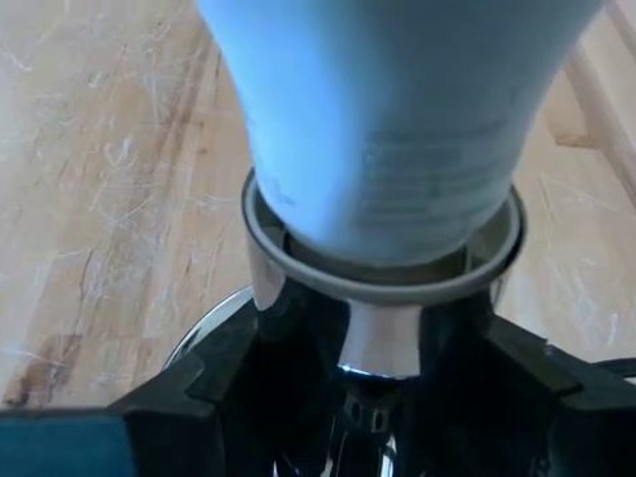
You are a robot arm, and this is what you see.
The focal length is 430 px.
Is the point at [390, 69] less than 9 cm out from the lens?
yep
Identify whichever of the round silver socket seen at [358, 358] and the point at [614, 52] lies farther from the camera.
The point at [614, 52] is more distant.
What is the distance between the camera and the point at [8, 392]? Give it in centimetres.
13.4 cm.
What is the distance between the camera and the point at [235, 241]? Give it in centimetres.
About 17.0 cm.
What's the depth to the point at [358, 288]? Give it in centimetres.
It's about 6.3 cm away.
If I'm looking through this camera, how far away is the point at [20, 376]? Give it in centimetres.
It's roughly 13.7 cm from the lens.
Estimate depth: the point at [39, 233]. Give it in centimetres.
About 16.4 cm.
